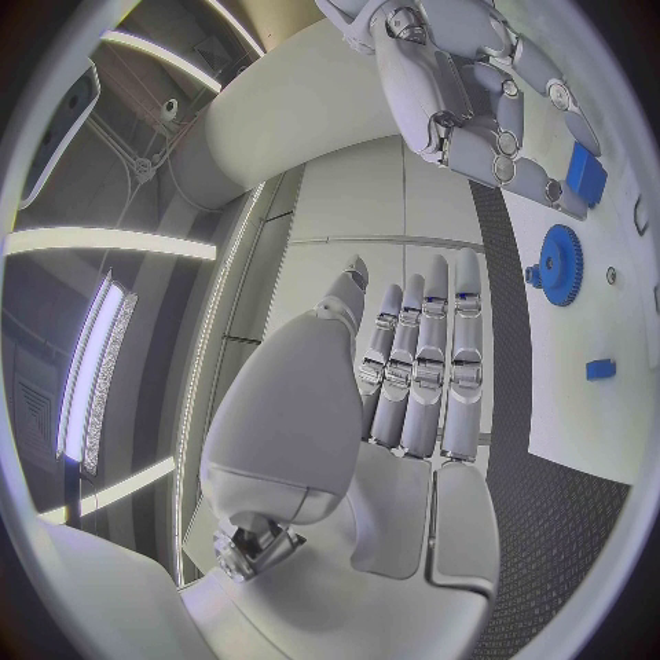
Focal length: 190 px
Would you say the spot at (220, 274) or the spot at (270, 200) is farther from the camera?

The spot at (270, 200).

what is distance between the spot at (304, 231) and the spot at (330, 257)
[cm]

Roughly 31 cm.

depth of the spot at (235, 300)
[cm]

Roughly 168 cm.

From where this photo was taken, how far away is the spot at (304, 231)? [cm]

Roughly 128 cm.

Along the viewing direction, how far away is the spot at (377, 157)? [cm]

Roughly 118 cm.

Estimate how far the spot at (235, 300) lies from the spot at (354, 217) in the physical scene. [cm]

Roughly 126 cm.

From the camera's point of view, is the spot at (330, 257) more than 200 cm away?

No.

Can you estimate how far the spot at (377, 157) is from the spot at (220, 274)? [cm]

Roughly 151 cm.

